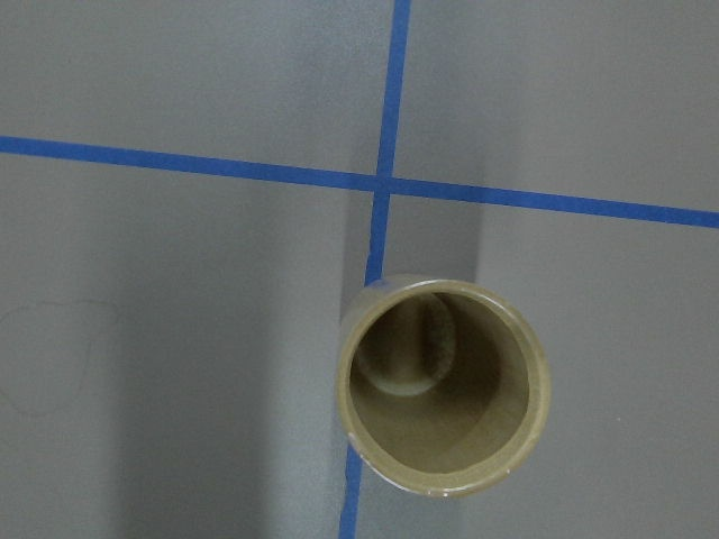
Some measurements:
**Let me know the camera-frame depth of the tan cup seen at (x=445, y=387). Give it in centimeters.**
30.2 centimeters

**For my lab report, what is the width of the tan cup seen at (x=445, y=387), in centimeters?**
8.1 centimeters

